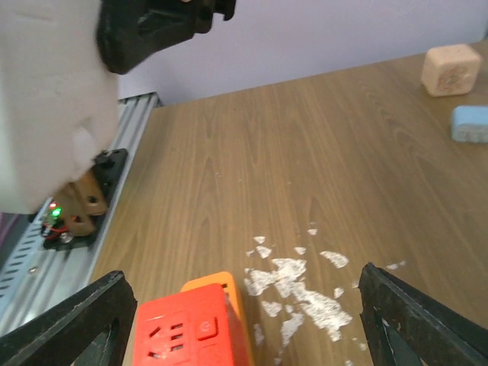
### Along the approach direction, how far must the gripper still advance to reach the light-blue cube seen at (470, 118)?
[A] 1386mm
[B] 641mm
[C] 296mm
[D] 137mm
C

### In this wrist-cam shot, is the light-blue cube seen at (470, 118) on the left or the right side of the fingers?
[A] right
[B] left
A

